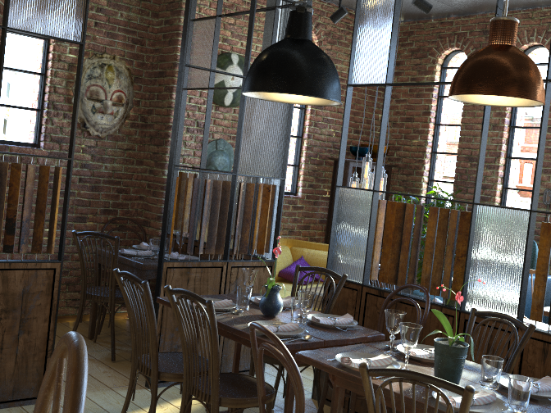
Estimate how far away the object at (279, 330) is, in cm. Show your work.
Edge pixels: (256, 323), (305, 327)
True size: about 23.2 cm
Apparent size = sqrt((305 - 256)^2 + (327 - 323)^2) = 49 px
Focal length: about 720 px
Depth = focal length * true size / apparent size = 720 * 23.2 / 49 = 340.9 cm
